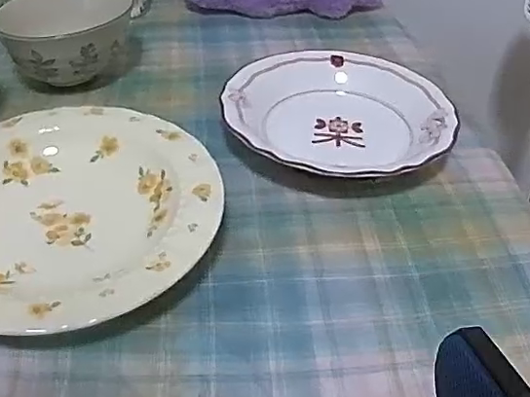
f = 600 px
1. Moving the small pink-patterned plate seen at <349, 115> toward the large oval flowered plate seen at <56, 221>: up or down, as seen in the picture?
down
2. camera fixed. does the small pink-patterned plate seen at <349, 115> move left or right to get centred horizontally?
left
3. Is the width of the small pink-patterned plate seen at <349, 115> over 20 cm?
nope
